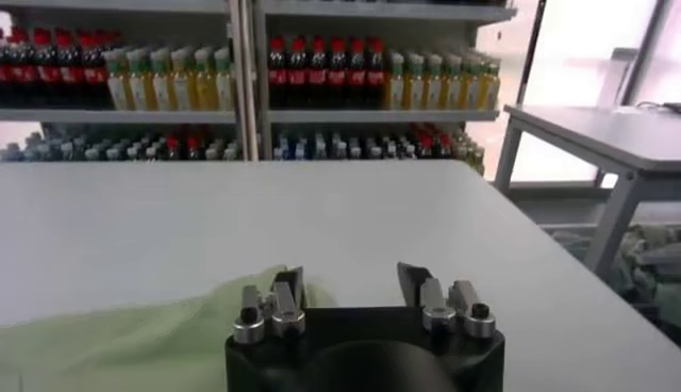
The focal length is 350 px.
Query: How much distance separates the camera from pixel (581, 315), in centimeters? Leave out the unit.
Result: 32.6
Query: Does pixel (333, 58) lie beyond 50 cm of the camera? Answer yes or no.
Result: Yes.
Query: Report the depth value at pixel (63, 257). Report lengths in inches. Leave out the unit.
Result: 14.9
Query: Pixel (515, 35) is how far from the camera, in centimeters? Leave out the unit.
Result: 165.7
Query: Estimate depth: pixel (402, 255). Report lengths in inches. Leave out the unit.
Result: 15.8
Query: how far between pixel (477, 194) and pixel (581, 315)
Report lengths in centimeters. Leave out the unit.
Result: 25.1
